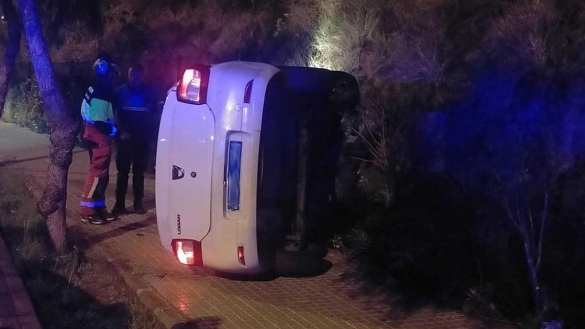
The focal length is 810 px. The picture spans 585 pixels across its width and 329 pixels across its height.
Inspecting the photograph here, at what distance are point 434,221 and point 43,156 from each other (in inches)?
339

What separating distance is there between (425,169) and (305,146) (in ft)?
3.49

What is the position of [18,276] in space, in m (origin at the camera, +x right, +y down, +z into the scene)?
(-2.21, 0.91, 6.54)

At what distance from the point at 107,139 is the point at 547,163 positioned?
4.84 metres

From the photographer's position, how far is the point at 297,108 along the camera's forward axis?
675 cm

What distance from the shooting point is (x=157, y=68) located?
13.7 m

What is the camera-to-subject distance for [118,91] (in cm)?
901

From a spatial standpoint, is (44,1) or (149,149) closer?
(149,149)

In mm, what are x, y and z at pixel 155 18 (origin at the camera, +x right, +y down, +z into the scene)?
(-3247, -3461, 19234)

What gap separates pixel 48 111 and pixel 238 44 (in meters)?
7.51

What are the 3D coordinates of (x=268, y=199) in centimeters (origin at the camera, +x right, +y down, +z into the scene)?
(-19, 28, 635)

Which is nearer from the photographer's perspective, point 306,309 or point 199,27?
point 306,309

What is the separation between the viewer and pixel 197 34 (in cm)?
1661

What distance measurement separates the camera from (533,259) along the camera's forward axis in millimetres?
5770

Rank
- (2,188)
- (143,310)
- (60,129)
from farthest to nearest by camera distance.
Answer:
(2,188) > (60,129) > (143,310)

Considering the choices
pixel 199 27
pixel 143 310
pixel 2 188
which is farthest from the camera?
pixel 199 27

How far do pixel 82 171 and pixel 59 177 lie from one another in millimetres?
4866

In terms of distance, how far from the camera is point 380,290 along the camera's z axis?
259 inches

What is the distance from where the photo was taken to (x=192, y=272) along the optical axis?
7.04 metres

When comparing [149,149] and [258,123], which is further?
[149,149]

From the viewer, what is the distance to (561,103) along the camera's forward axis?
562 cm

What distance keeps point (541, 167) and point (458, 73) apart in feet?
6.83

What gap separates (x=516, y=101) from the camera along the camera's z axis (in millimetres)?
5863
